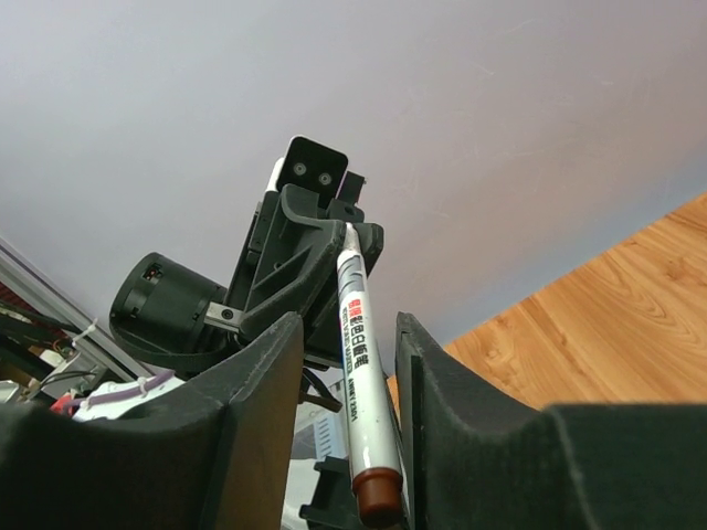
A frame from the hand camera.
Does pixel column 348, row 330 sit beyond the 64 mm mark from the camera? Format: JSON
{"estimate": true}

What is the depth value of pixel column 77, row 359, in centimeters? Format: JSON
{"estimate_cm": 68.6}

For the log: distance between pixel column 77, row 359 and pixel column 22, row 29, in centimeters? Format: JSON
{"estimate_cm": 42.6}

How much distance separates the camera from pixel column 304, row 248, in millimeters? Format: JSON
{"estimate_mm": 233}

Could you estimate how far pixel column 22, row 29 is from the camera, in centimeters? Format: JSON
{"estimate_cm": 52.2}

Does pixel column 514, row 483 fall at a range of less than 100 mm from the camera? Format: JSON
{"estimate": true}

